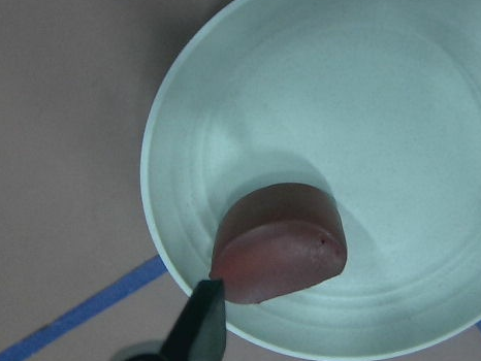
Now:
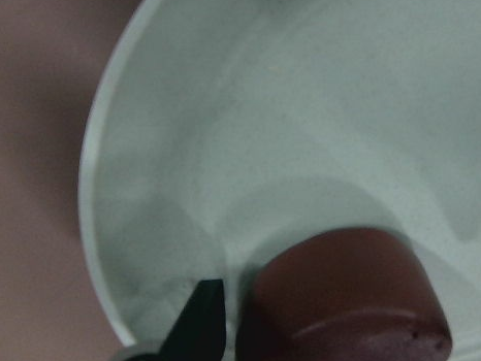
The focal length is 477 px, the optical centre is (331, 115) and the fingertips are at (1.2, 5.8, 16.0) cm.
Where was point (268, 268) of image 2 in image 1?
[241, 200]
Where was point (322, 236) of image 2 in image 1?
[277, 185]
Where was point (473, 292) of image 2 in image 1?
[375, 248]
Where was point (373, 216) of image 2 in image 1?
[312, 179]
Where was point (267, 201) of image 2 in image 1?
[247, 158]
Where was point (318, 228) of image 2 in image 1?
[276, 181]
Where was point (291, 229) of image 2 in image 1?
[259, 180]
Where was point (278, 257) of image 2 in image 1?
[246, 195]
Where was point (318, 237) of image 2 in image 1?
[274, 185]
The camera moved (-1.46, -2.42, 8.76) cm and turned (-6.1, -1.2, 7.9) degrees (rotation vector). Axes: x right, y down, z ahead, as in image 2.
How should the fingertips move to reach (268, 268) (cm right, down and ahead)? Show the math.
Match in image 1: (241, 200)
Lens distortion: small
Corrected for the turn = (241, 200) rotated by (6.1, 1.2, -7.9) degrees = (261, 159)
Parallax in y = 159 - 268 = -109 px
Pixels from centre = 159 - 115 = 44 px
Depth = (focal length * move down - pixels from centre * move ahead) / parallax = (477 * (-2.42) - 44 * 8.76) / (-109) = (-1154.34 - 385.44) / (-109) = -1539.78 / (-109) = 14.1 cm
Right of the camera = (x - centre x) * depth / focal length = (268 - 331) * 14.1 / 477 = -1.9 cm
Down from the camera = (y - centre y) * depth / focal length = (268 - 115) * 14.1 / 477 = 4.5 cm
From the fingertips = (right, down, depth) - fingertips = (-1.9, 4.5, 14.1) - (1.2, 5.8, 16.0) = (-3.1, -1.3, -1.9) cm
Would closing now pinch that exact spot? maybe
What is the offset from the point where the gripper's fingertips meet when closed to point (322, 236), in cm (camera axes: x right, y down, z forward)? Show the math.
Match in image 1: (277, 185)
Lens distortion: small
Corrected for the turn = (277, 185) rotated by (6.1, 1.2, -7.9) degrees = (294, 140)
Parallax in y = 140 - 236 = -96 px
Pixels from centre = 140 - 115 = 25 px
Depth = (focal length * move down - pixels from centre * move ahead) / parallax = (477 * (-2.42) - 25 * 8.76) / (-96) = (-1154.34 - 219) / (-96) = -1373.34 / (-96) = 14.3 cm
Right of the camera = (x - centre x) * depth / focal length = (322 - 331) * 14.3 / 477 = -0.3 cm
Down from the camera = (y - centre y) * depth / focal length = (236 - 115) * 14.3 / 477 = 3.6 cm
From the fingertips = (right, down, depth) - fingertips = (-0.3, 3.6, 14.3) - (1.2, 5.8, 16.0) = (-1.5, -2.2, -1.7) cm
Would closing now pinch that exact spot? no
